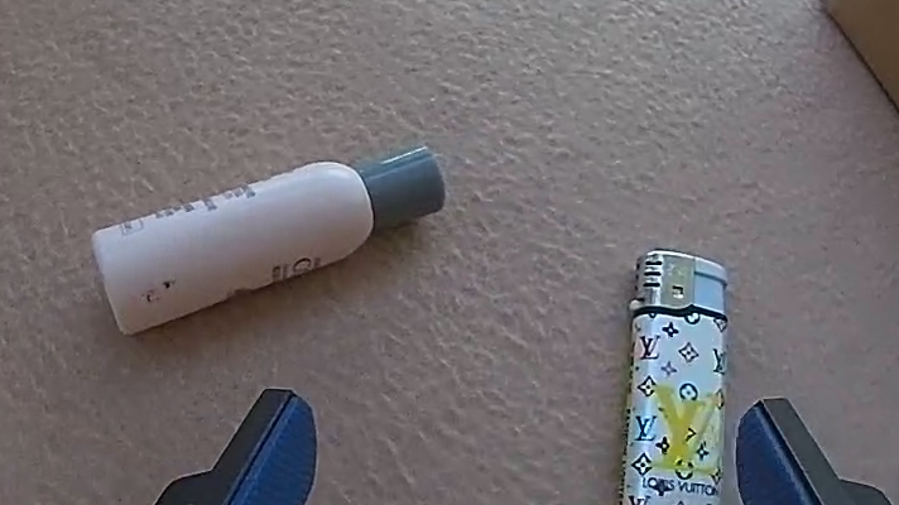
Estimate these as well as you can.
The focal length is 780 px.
The small white bottle at x=174, y=261 measures 2 cm across.
The camera is separated from the small white bottle at x=174, y=261 by 13 cm.
